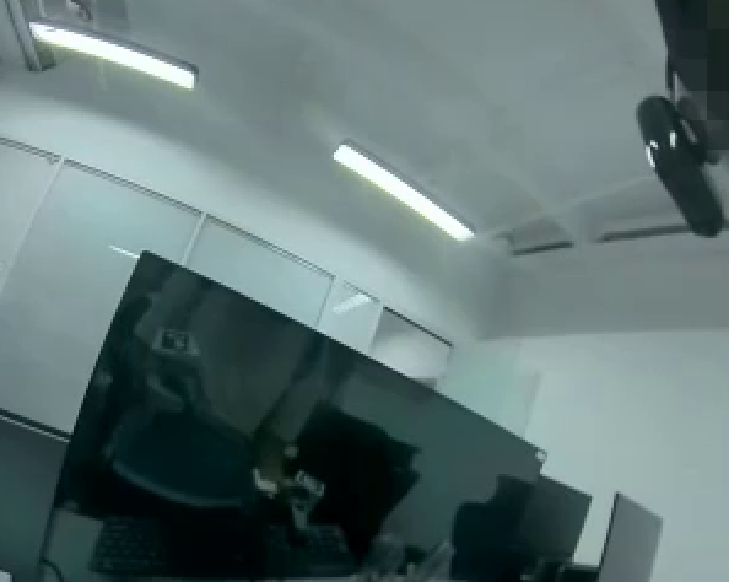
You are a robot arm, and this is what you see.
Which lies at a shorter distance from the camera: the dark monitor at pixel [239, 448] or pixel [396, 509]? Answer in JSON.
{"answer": "dark monitor at pixel [239, 448]"}
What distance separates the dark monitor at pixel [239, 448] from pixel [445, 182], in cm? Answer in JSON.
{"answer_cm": 372}
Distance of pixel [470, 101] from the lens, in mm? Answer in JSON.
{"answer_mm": 2891}
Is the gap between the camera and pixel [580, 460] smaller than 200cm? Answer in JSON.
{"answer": false}
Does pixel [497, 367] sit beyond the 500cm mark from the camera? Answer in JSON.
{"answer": false}
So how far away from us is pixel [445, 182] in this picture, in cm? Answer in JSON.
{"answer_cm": 372}
